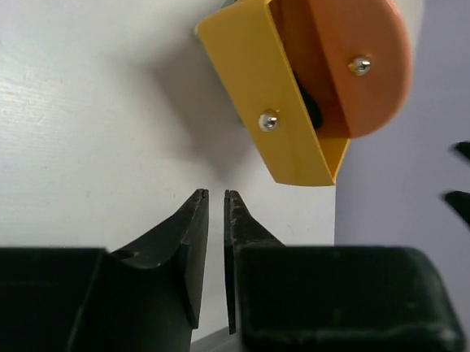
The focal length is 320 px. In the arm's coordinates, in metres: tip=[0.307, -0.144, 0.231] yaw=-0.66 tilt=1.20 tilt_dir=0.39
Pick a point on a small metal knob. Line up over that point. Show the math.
Small metal knob: pixel (359, 67)
Spot straight below the gripper: (33, 187)
Gap right in the image: about 0.224 m
Gap up in the image: about 0.124 m
Image right, in the arm's axes = (cos(yaw), sin(yaw)) = (cos(-0.66), sin(-0.66)) = (0.790, -0.613)
Image up, in the arm's axes = (-sin(yaw), cos(yaw)) = (0.613, 0.790)
Move = gap right * image right + gap up * image up = 0.224 * (0.790, -0.613) + 0.124 * (0.613, 0.790) = (0.253, -0.039) m
Target = tip + move = (0.307, -0.144) + (0.253, -0.039) = (0.560, -0.183) m
Length of the move = sqrt(0.253^2 + (-0.039)^2) = 0.256 m
Lined up to begin with (within 0.02 m)? 0.256 >= 0.02, so no
